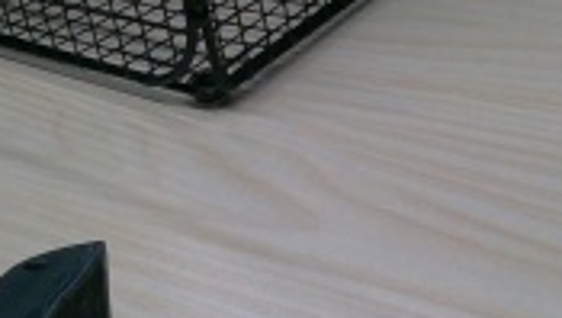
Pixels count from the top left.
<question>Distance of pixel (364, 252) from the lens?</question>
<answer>Its depth is about 0.185 m.</answer>
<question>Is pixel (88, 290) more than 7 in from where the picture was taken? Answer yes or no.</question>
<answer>no</answer>
